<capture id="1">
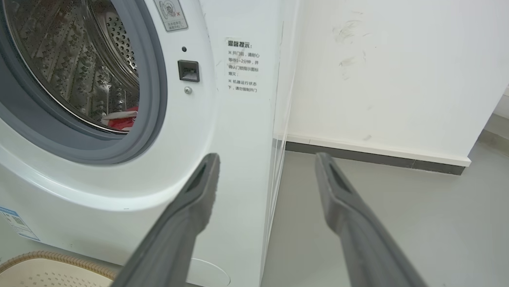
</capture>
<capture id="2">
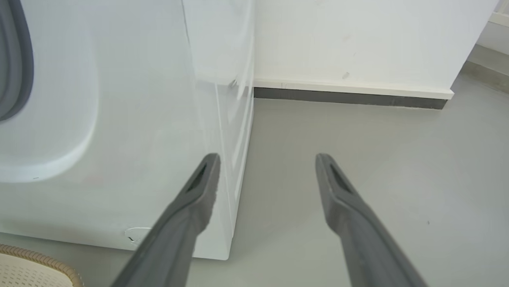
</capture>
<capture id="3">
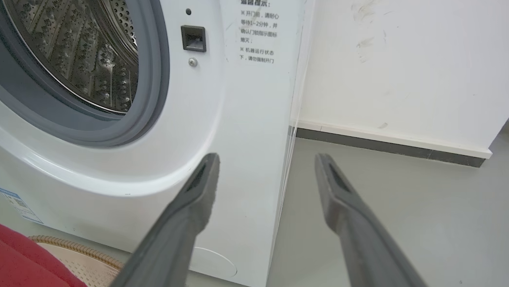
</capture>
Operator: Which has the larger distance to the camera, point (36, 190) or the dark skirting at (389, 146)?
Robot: The dark skirting at (389, 146)
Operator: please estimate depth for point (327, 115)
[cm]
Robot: 87.4 centimeters
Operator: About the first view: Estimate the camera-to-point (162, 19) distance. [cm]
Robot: 24.2 centimeters
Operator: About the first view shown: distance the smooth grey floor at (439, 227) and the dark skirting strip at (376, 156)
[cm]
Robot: 31.7 centimeters
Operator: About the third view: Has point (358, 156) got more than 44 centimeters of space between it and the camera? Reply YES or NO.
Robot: YES
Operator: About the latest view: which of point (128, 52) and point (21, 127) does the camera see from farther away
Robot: Point (128, 52)
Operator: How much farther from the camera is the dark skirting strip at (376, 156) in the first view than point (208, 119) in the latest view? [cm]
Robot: 63.7 centimeters
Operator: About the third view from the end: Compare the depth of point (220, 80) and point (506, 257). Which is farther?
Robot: Point (506, 257)
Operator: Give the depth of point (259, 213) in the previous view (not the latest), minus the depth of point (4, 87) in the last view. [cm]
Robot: 19.9 centimeters
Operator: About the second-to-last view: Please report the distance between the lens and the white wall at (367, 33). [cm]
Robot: 69.4 centimeters
